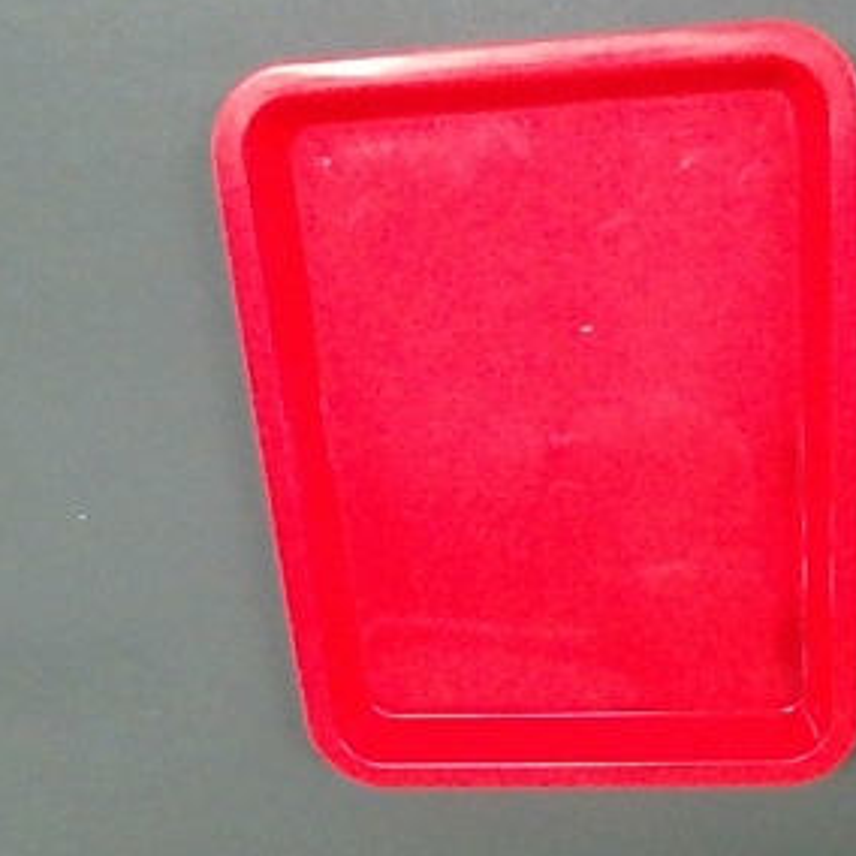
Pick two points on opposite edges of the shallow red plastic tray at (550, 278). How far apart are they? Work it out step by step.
Physical size ≈ 32.9 cm
Edge pixels: (537, 44), (551, 785)
Apparent size = √((551 − 537)² + (785 − 44)²) = 741 px
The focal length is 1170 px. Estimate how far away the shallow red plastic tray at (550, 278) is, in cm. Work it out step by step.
Depth = focal length × physical size ÷ apparent size = 1170 × 32.9 ÷ 741 = 51.9 cm
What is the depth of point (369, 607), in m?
0.567
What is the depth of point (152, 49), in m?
0.490
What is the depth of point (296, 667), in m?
0.582
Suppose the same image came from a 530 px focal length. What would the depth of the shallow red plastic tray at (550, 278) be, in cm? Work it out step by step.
Depth = focal length × physical size ÷ apparent size = 530 × 32.9 ÷ 741 = 23.5 cm
